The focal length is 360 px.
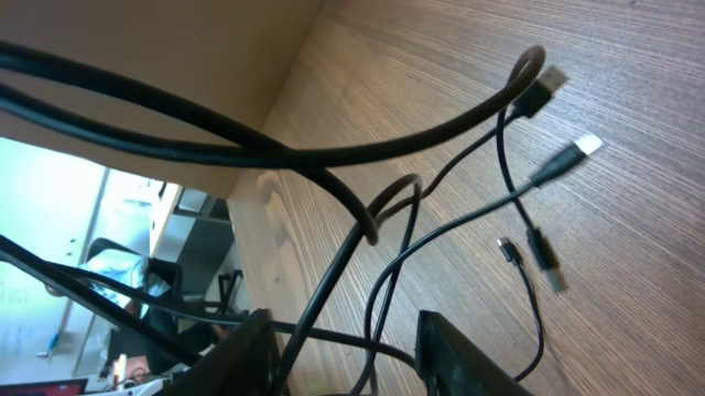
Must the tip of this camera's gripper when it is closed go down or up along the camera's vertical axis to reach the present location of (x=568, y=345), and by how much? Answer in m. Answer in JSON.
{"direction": "down", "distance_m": 0.074}

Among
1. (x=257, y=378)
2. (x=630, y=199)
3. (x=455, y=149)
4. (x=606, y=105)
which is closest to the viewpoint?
(x=257, y=378)

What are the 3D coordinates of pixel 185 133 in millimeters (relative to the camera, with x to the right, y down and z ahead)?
(-357, -139, 777)

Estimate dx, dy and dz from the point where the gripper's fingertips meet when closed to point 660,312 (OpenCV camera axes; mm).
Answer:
(197, 38, 128)

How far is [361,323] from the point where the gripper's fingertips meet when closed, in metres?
0.360

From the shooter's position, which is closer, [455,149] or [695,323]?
[695,323]

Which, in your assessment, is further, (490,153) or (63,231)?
(63,231)

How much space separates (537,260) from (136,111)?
2.464ft

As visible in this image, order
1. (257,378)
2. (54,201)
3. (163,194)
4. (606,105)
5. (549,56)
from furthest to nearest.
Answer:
(54,201) > (163,194) > (549,56) > (606,105) > (257,378)

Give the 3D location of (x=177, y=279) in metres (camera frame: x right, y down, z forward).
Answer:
(-1.060, 0.514, 2.202)

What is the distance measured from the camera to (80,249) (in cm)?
243.1

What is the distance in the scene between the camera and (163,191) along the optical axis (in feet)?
6.730

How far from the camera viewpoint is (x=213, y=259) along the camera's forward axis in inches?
114.06

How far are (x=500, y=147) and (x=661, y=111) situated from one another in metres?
0.118

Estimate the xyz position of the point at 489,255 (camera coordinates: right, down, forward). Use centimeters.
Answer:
(12.7, 5.3, 32.2)

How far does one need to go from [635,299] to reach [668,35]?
187mm

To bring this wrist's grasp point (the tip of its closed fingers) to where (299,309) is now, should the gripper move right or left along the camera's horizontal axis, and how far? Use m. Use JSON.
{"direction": "left", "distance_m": 0.077}

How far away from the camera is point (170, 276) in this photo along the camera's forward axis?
7.204 ft

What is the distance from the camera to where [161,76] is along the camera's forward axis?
0.693 m

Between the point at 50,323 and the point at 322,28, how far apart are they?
3.174 meters

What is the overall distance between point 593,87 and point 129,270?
7.849 ft

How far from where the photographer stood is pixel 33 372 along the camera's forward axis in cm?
279.5

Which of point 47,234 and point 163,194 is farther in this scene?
point 47,234

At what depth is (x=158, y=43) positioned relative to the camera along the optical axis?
0.657 m

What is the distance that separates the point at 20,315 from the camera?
2.506m

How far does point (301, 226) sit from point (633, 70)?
470mm

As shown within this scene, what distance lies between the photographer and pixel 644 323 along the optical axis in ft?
0.747
